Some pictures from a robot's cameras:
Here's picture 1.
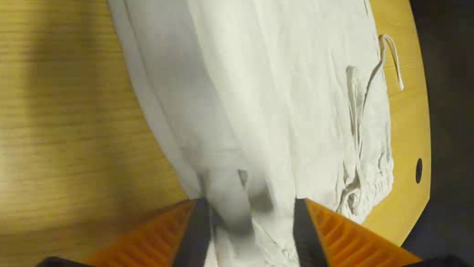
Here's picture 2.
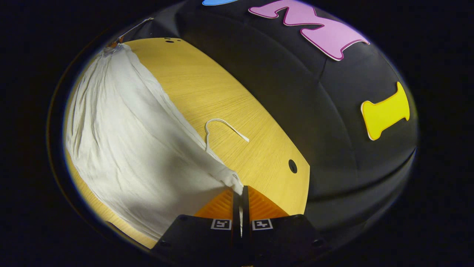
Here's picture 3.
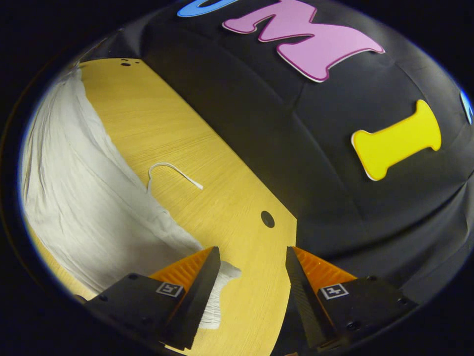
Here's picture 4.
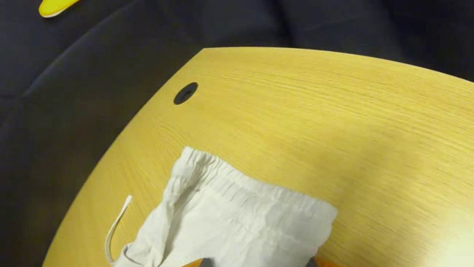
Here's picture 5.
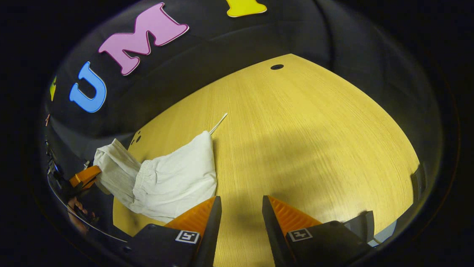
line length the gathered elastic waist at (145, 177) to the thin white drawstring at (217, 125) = 293 millimetres
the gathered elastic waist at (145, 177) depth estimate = 326 millimetres
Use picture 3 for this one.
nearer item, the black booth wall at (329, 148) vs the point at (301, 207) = the black booth wall at (329, 148)
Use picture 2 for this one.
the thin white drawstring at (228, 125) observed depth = 271 millimetres
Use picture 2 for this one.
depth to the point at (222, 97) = 317 millimetres
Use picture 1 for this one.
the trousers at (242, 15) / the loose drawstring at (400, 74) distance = 358 millimetres
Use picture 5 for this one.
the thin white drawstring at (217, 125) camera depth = 371 millimetres
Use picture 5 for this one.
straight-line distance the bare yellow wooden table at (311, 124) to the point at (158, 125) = 661 millimetres
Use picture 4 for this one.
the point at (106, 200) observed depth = 335 millimetres
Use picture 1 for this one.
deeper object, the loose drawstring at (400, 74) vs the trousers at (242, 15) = the loose drawstring
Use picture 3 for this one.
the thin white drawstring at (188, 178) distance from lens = 317 millimetres
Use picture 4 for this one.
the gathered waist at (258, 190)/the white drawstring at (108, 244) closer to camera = the gathered waist
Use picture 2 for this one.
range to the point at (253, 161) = 262 millimetres
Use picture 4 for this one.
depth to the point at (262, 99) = 253 millimetres
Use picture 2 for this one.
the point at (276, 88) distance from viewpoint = 387 millimetres
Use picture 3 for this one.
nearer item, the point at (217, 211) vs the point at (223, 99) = the point at (217, 211)
